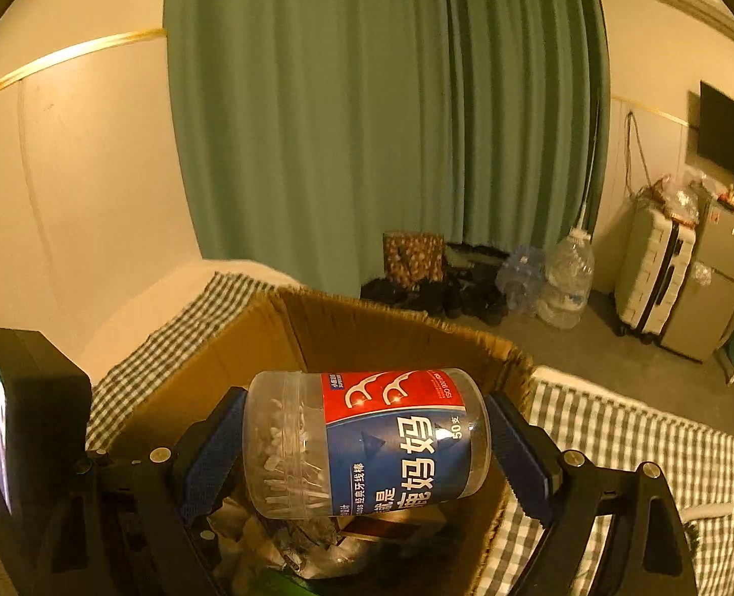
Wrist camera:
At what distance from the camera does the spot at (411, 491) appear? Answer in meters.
Close to 0.090 meters.
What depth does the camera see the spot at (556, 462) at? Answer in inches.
Estimated at 2.6 inches.
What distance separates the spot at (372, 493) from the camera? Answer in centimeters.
About 8.7 centimeters from the camera.
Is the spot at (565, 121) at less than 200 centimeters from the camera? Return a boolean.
True
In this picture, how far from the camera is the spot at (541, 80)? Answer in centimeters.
The camera is 120.9 centimeters from the spot at (541, 80).
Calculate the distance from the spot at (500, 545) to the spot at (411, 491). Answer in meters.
Roughly 0.202 meters in a straight line.
